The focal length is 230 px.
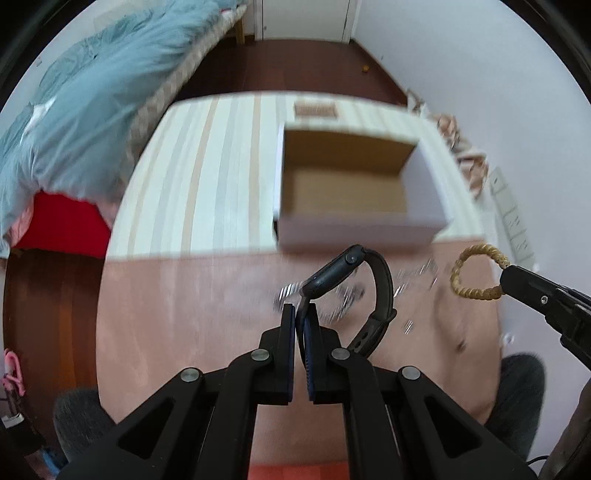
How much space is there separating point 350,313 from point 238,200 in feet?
0.626

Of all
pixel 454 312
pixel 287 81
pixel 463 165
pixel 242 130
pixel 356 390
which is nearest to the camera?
pixel 356 390

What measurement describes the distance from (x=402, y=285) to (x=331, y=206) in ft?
0.427

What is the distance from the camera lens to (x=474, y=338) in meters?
0.227

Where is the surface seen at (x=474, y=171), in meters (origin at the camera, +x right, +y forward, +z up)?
(0.636, 0.588, 0.281)

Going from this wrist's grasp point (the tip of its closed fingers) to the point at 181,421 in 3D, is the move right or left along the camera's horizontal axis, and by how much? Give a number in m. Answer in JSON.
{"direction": "left", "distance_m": 0.033}

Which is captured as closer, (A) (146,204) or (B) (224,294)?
(B) (224,294)

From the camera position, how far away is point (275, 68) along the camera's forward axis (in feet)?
3.901

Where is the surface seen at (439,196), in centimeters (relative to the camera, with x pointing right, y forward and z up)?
(16.2, 21.6, 6.1)

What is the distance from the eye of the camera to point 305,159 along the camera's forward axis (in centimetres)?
28.1

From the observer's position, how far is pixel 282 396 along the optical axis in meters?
0.067

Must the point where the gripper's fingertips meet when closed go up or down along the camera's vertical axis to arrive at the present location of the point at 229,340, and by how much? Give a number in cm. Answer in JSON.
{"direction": "down", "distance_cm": 6.0}

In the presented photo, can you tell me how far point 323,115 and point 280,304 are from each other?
322 millimetres

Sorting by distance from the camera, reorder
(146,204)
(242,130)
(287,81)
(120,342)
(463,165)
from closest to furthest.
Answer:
(120,342) → (146,204) → (242,130) → (463,165) → (287,81)

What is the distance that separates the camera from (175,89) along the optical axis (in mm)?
433

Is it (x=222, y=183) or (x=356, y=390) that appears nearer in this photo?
(x=356, y=390)

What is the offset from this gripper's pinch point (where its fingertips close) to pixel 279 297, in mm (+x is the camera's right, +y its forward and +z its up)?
(-18, 107, -15)

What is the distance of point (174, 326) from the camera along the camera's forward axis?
0.216 metres

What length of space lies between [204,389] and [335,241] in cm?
20.8

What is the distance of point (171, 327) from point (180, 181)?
0.651 ft

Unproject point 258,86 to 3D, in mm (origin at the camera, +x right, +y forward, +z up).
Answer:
(-227, 1082, 978)

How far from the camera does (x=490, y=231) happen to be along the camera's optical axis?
1.937ft

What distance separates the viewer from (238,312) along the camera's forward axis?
0.749 feet

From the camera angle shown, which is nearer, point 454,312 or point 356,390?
point 356,390

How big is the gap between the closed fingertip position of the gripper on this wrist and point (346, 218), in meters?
0.102

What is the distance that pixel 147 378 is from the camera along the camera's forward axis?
0.621 ft

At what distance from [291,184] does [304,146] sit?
2.10 inches
